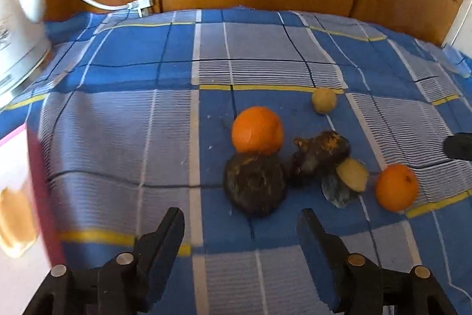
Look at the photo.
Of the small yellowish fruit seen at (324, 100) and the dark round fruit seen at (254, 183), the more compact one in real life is the small yellowish fruit.
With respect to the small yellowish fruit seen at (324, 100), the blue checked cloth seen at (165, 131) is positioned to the left in the frame.
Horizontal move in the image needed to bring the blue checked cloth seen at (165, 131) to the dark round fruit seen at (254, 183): right.
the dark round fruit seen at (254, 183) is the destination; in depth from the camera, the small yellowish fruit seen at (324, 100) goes closer
